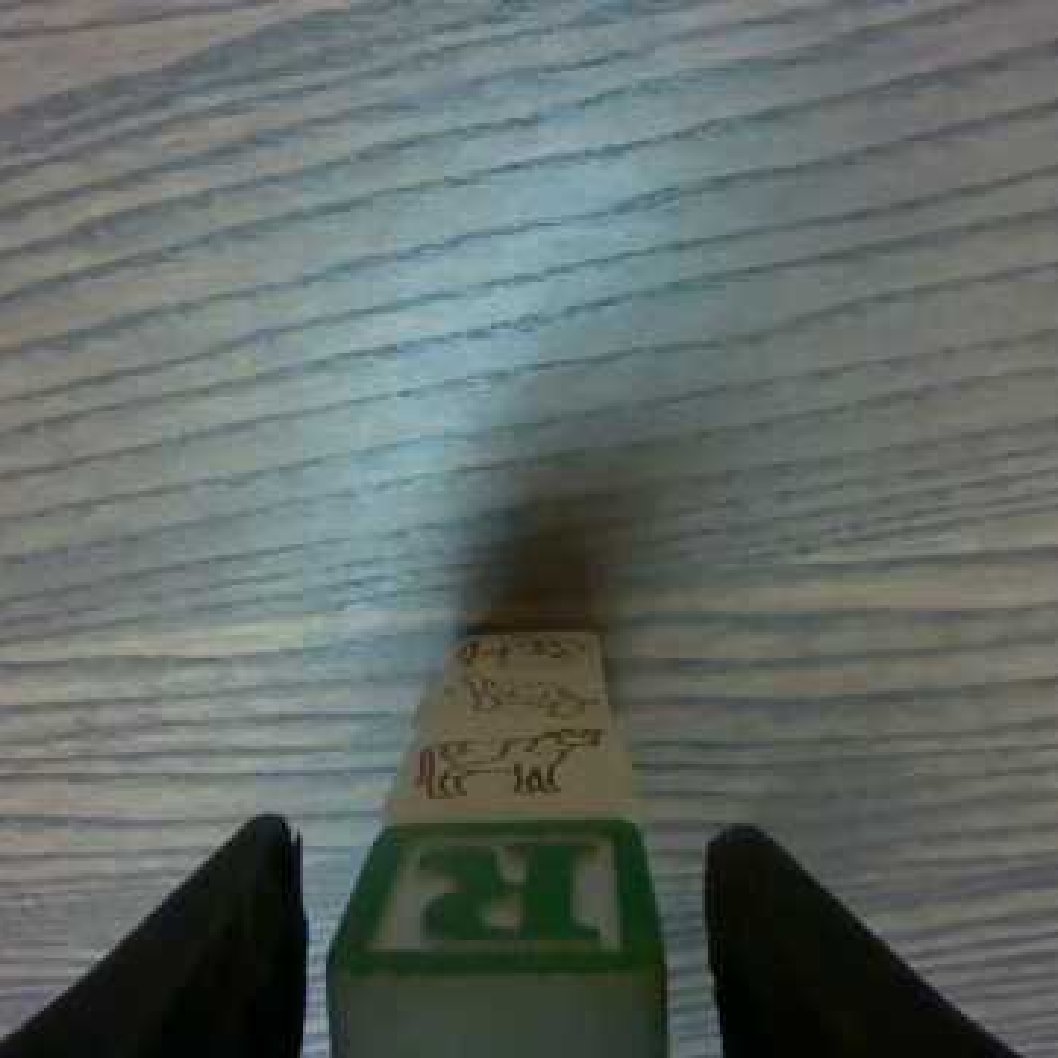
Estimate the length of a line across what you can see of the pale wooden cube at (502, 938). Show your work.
Real size ≈ 2.9 cm
Edges: (336, 938), (659, 938)
Apparent size = 659 − 336 = 323 px
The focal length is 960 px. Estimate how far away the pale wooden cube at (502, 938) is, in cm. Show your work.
Distance from the camera = focal length × real size ÷ apparent size = 960 × 2.9 ÷ 323 = 8.6 cm
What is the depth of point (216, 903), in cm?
7.5
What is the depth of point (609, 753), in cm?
12.5
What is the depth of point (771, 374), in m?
0.191
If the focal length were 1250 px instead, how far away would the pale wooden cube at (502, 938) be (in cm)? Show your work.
Distance from the camera = focal length × real size ÷ apparent size = 1250 × 2.9 ÷ 323 = 11.2 cm
